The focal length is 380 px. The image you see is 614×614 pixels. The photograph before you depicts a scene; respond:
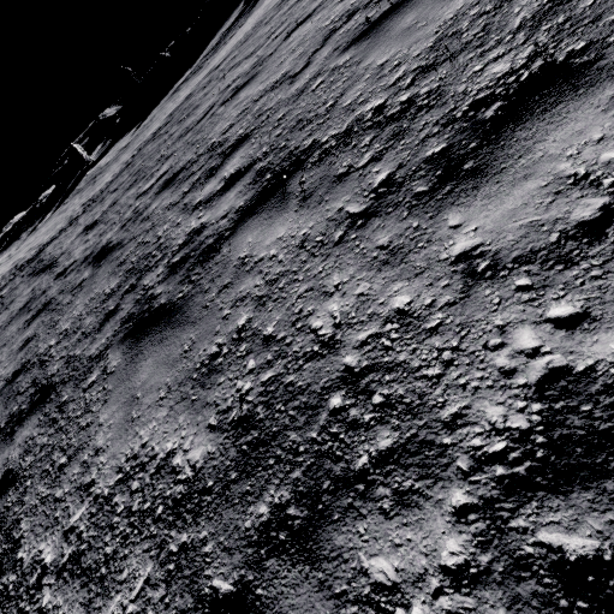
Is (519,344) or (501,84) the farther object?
(501,84)

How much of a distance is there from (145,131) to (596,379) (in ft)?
86.7

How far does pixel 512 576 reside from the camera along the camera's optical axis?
1.03 meters

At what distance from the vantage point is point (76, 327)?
5618 millimetres

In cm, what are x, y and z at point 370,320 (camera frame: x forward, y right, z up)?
(185, 31, -6)

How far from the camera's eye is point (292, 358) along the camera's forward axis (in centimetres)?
208

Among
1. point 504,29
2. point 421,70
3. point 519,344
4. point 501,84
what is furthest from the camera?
point 421,70

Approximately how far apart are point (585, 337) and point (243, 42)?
49.0 ft

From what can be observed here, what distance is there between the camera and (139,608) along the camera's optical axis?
1890 mm

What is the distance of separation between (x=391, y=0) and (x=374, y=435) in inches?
196

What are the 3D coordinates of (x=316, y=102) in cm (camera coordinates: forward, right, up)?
(408, 10, 222)

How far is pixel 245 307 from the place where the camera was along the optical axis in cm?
272

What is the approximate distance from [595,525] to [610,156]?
1.32 metres

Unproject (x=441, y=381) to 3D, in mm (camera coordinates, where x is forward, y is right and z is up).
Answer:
(1442, 504, -276)

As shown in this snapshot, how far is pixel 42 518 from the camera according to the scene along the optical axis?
10.2 feet

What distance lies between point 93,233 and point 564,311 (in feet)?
34.7

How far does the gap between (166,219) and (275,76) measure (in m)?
2.92

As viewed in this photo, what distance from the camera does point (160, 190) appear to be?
7.08m

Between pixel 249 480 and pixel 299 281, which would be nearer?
pixel 249 480

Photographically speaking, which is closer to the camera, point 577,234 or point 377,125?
point 577,234

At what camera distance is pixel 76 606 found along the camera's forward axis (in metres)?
2.23

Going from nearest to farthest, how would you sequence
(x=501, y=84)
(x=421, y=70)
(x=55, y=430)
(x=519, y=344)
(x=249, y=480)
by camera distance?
1. (x=519, y=344)
2. (x=249, y=480)
3. (x=501, y=84)
4. (x=421, y=70)
5. (x=55, y=430)

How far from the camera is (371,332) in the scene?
1.80 meters
